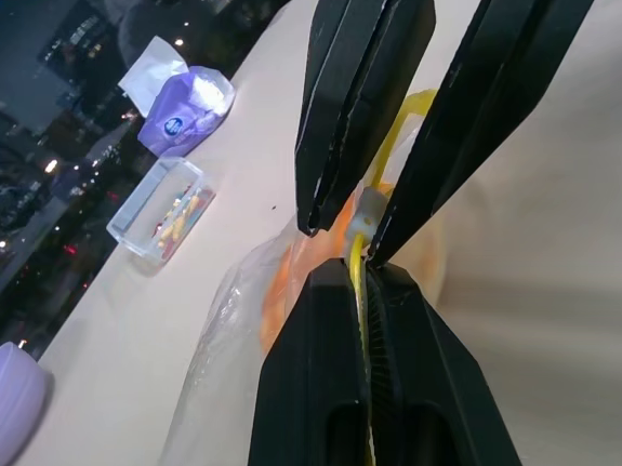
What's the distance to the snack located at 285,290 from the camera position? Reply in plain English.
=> The snack located at 285,290 appears at a camera distance of 175 millimeters.
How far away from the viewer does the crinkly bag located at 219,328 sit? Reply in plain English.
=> The image puts the crinkly bag located at 219,328 at a depth of 261 millimeters.
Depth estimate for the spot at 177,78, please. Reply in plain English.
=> The distance between the camera and the spot at 177,78 comes out to 540 millimeters.
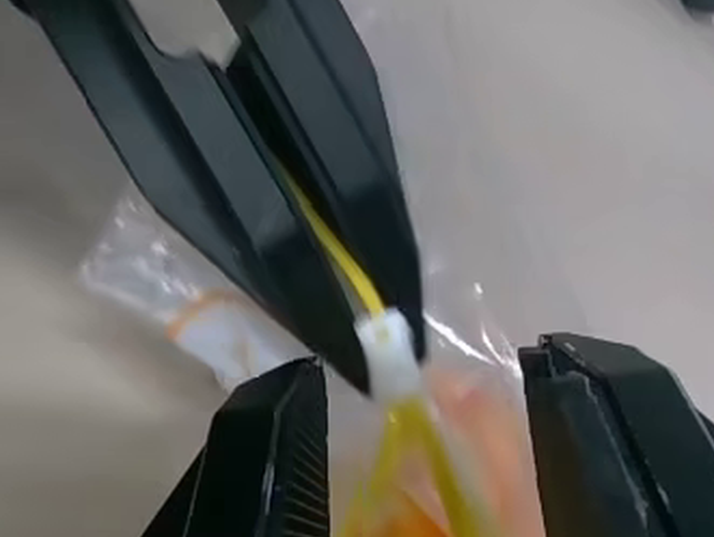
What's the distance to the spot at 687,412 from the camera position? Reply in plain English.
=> The spot at 687,412 appears at a camera distance of 72 millimeters.
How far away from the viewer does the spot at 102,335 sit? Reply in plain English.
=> The image puts the spot at 102,335 at a depth of 178 millimeters.
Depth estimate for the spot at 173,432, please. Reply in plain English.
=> The distance between the camera and the spot at 173,432 comes out to 178 millimeters.
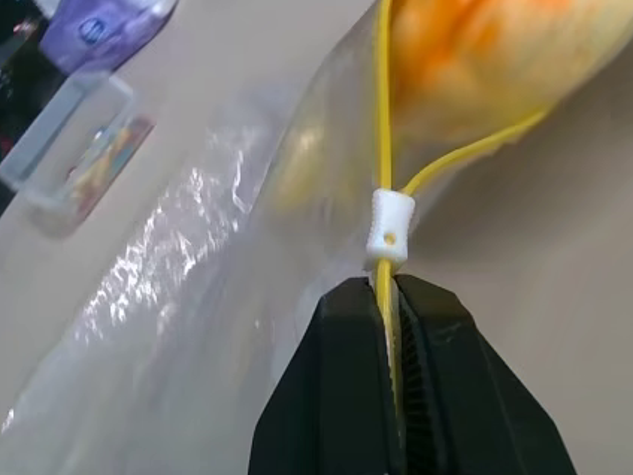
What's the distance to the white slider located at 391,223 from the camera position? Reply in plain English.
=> The white slider located at 391,223 appears at a camera distance of 102 millimeters.
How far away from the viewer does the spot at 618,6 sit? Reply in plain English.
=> The image puts the spot at 618,6 at a depth of 117 millimeters.
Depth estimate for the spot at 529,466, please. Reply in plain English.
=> The distance between the camera and the spot at 529,466 comes out to 61 millimeters.
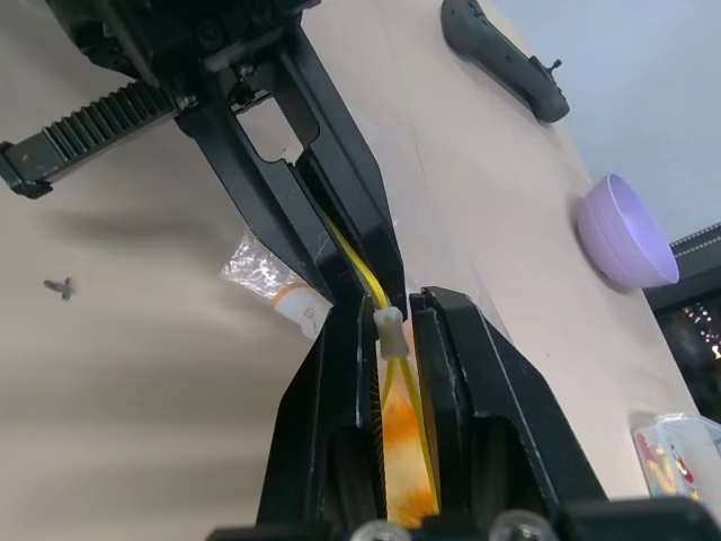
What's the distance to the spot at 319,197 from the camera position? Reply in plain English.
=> The spot at 319,197 appears at a camera distance of 118 millimeters.
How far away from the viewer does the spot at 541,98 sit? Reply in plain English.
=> The image puts the spot at 541,98 at a depth of 528 millimeters.
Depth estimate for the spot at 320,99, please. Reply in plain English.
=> The distance between the camera and the spot at 320,99 comes out to 113 millimeters.
